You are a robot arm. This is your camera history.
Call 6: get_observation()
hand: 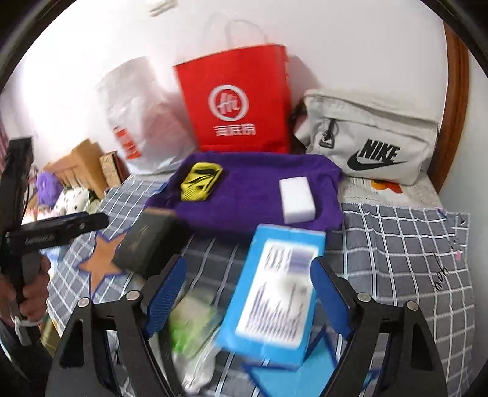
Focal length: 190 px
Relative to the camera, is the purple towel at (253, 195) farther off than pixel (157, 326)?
yes
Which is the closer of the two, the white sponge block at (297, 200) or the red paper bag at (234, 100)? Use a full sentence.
Of the white sponge block at (297, 200) and the red paper bag at (234, 100), the camera is closer to the white sponge block.
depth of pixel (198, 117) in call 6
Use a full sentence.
Pixel (198, 117) in call 6 sits 0.396 m from the camera.
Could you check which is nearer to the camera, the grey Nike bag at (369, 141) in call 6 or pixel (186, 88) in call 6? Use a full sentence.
Of the grey Nike bag at (369, 141) in call 6 and pixel (186, 88) in call 6, nearest the camera position is the grey Nike bag at (369, 141) in call 6.
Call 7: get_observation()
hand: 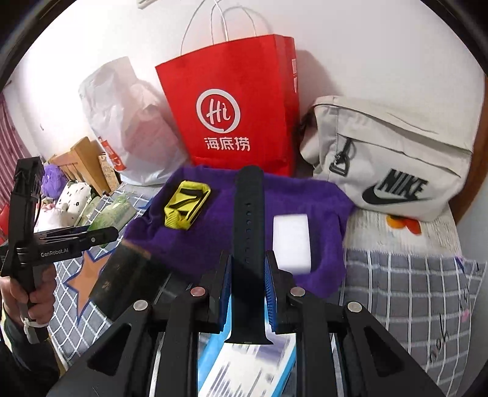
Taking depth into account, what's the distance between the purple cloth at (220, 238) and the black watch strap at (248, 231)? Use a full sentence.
The 3D distance between the purple cloth at (220, 238) and the black watch strap at (248, 231) comes to 0.190 m.
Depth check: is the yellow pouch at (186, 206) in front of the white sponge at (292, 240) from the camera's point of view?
no
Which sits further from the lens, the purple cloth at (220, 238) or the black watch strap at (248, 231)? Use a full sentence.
Of the black watch strap at (248, 231) and the purple cloth at (220, 238), the more distant from the viewpoint is the purple cloth.
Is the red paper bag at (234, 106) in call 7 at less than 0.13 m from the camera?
no
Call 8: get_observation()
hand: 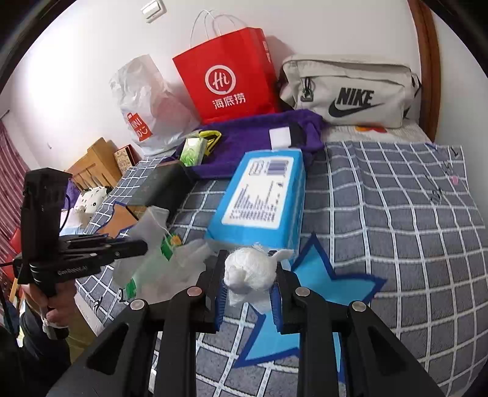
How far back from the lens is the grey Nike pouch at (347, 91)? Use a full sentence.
The grey Nike pouch at (347, 91) is at a depth of 0.312 m.
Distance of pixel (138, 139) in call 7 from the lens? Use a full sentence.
Relative to the camera, pixel (138, 139) in call 7 sits at a depth of 0.328 m.
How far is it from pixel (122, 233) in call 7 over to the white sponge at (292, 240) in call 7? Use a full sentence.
Measured point to point, pixel (122, 233) in call 7 and the white sponge at (292, 240) in call 7 are 0.350 m apart.
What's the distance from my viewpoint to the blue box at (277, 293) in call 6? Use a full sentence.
The distance between the lens and the blue box at (277, 293) in call 6 is 0.176 m.
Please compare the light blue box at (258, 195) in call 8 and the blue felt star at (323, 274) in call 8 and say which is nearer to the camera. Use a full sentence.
Of the light blue box at (258, 195) in call 8 and the blue felt star at (323, 274) in call 8, the shallower in depth is the blue felt star.
